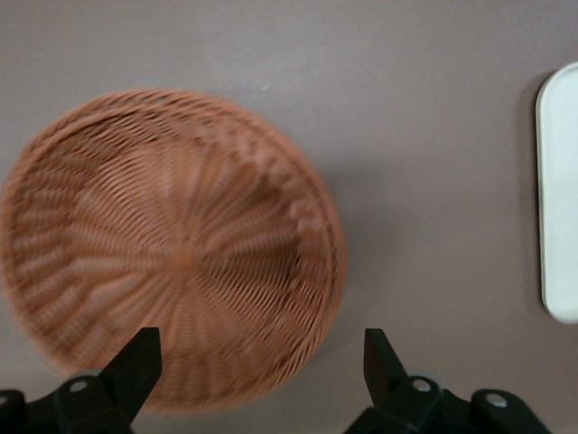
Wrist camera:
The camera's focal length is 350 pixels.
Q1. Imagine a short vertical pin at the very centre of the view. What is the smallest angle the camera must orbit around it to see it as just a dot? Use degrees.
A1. 14

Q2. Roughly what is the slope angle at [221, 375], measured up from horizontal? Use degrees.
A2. 52

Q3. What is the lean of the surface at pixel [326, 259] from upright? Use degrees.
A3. 35

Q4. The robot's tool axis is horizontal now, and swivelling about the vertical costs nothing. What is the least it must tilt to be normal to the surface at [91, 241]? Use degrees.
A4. 89

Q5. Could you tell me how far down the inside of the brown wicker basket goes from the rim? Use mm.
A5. 45

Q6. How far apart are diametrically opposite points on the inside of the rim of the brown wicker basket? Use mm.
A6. 272

